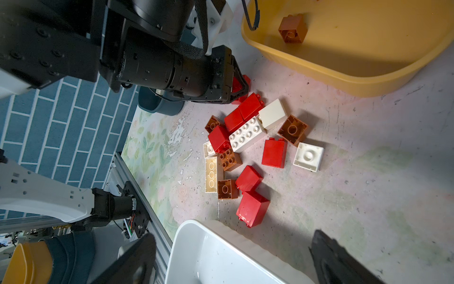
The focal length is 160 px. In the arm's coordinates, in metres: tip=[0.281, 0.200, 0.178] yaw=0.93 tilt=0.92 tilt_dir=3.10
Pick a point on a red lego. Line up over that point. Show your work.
Red lego: pixel (275, 150)
Going straight down, the gripper lands at: (300, 211)
Gap right in the image ≈ -0.024 m
Gap up in the image ≈ 0.083 m
Image right, in the arm's axes = (cos(yaw), sin(yaw)) = (cos(0.93), sin(0.93)) = (0.598, 0.802)
Image up, in the arm's axes = (-sin(yaw), cos(yaw)) = (-0.802, 0.598)
Move = gap right * image right + gap up * image up = -0.024 * (0.598, 0.802) + 0.083 * (-0.802, 0.598) = (-0.081, 0.030) m
Target = tip + move = (0.281, 0.200) + (-0.081, 0.030) = (0.200, 0.230) m
Distance to move = sqrt((-0.081)^2 + 0.030^2) = 0.086 m
Lined up before moving (within 0.02 m)? 0.086 >= 0.02, so no
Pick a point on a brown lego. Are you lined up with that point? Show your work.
Brown lego: pixel (292, 28)
Going straight down, the gripper lands at: (300, 211)
Gap right in the image ≈ 0.025 m (measured in the arm's xy plane; from this camera angle, the point appears left of the landing spot)
Gap up in the image ≈ 0.248 m
Image right, in the arm's axes = (cos(yaw), sin(yaw)) = (cos(0.93), sin(0.93)) = (0.598, 0.802)
Image up, in the arm's axes = (-sin(yaw), cos(yaw)) = (-0.802, 0.598)
Move = gap right * image right + gap up * image up = 0.025 * (0.598, 0.802) + 0.248 * (-0.802, 0.598) = (-0.184, 0.168) m
Target = tip + move = (0.281, 0.200) + (-0.184, 0.168) = (0.097, 0.368) m
Distance to move = sqrt((-0.184)^2 + 0.168^2) = 0.249 m
Lined up (within 0.02 m)? 0.249 >= 0.02, so no
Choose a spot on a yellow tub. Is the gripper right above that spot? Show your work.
Yellow tub: pixel (371, 42)
Going straight down, the gripper lands at: (300, 211)
Gap right in the image ≈ 0.109 m
Gap up in the image ≈ 0.200 m
Image right, in the arm's axes = (cos(yaw), sin(yaw)) = (cos(0.93), sin(0.93)) = (0.598, 0.802)
Image up, in the arm's axes = (-sin(yaw), cos(yaw)) = (-0.802, 0.598)
Move = gap right * image right + gap up * image up = 0.109 * (0.598, 0.802) + 0.200 * (-0.802, 0.598) = (-0.095, 0.207) m
Target = tip + move = (0.281, 0.200) + (-0.095, 0.207) = (0.186, 0.407) m
Distance to move = sqrt((-0.095)^2 + 0.207^2) = 0.228 m
Lined up (within 0.02 m)? 0.228 >= 0.02, so no
